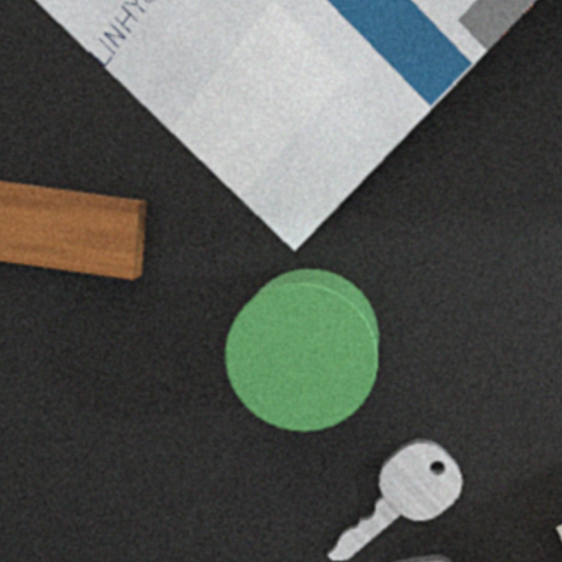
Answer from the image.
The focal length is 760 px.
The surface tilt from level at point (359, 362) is 0 degrees.
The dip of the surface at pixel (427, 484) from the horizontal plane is 1 degree.
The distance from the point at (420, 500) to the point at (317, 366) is 5.1 cm.
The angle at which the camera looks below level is 78 degrees.
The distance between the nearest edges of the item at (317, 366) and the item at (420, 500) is 2.0 cm.
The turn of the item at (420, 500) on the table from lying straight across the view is 44 degrees.
